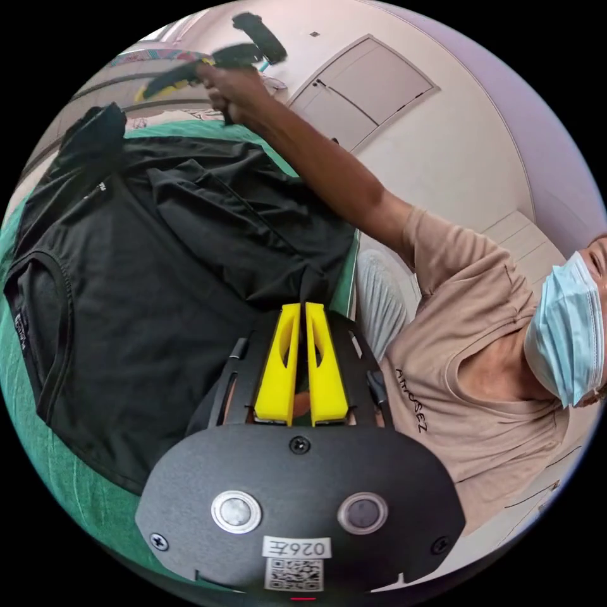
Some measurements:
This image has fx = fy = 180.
Q1. What is the distance between the camera and pixel (248, 451)? Tell me briefly.
A1. 1.7 inches from the camera.

Q2. depth of pixel (250, 437)
Tell me briefly.
A2. About 1.8 inches.

Q3. Could you estimate how far pixel (240, 446) is from the camera? Tell me briefly.
A3. That's 1.7 inches.

